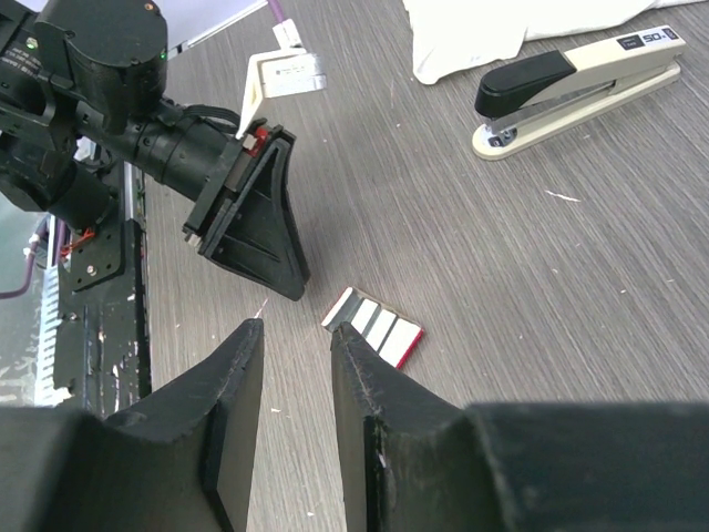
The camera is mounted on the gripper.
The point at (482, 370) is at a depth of 33.5 centimeters.
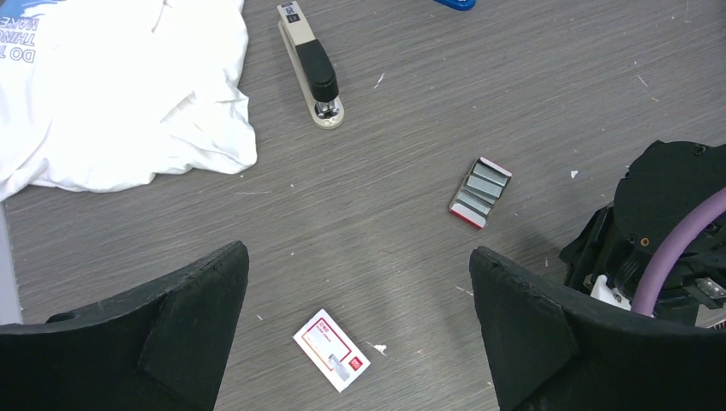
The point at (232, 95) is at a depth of 39.6 centimeters.
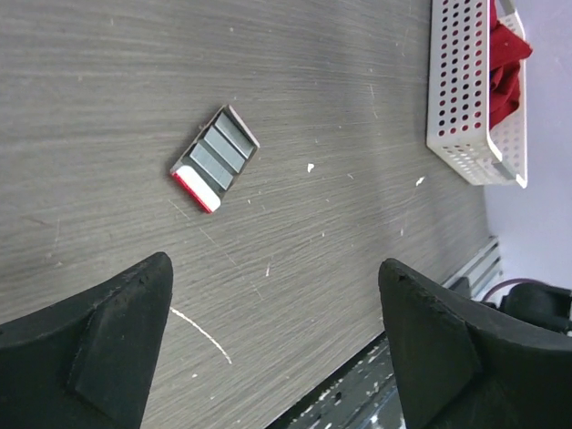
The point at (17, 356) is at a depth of 6.1 centimeters.
